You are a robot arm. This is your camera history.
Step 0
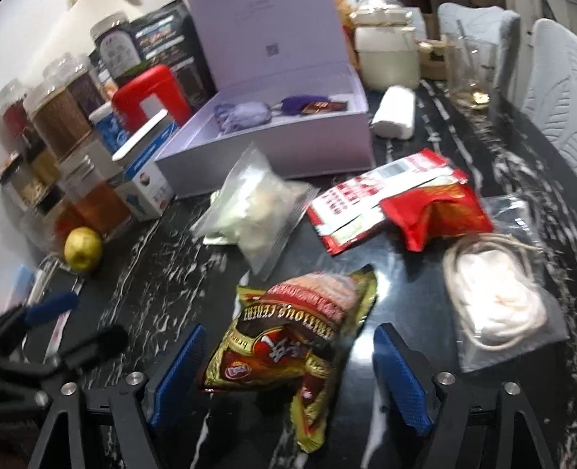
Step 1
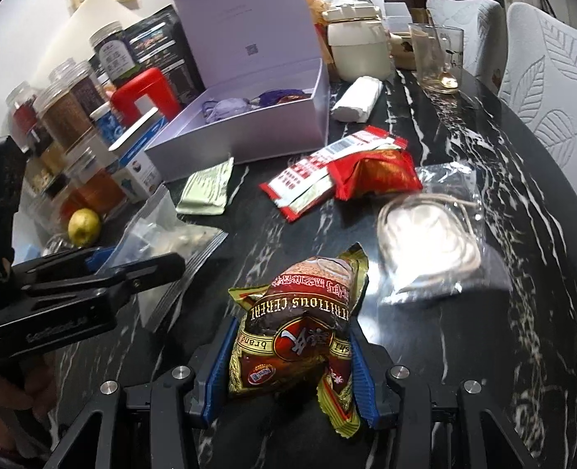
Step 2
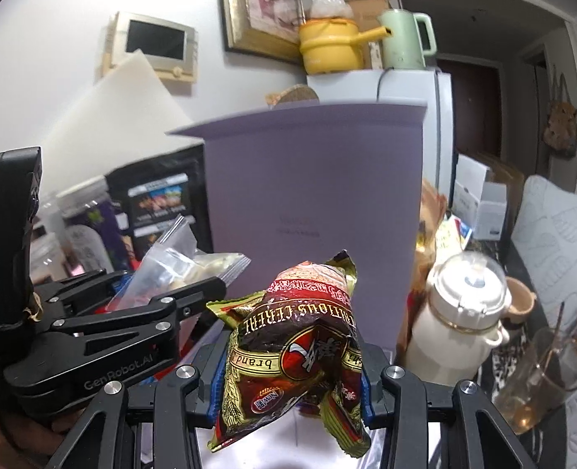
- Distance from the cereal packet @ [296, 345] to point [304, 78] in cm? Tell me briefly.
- Just about 111.6 cm.
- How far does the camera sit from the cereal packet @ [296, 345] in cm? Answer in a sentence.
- I'd say 8.2 cm.
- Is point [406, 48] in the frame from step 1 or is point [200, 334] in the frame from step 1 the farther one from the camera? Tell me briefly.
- Probably point [406, 48] in the frame from step 1.
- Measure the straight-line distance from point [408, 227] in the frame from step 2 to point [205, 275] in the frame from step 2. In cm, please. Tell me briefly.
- Just about 16.3 cm.
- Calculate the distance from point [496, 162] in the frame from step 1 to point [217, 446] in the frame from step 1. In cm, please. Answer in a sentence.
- I get 31.7 cm.
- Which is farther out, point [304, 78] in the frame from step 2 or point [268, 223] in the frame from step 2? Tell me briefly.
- Point [304, 78] in the frame from step 2.
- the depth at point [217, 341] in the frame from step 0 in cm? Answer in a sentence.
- It's 15.0 cm away.
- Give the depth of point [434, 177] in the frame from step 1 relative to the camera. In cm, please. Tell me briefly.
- About 17.7 cm from the camera.
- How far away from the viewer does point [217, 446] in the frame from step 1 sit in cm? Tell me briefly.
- 10.2 cm.
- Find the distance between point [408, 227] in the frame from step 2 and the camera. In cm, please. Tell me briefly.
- 19.7 cm or so.
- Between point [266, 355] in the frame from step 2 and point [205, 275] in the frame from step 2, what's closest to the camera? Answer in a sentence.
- Point [266, 355] in the frame from step 2 is closer.
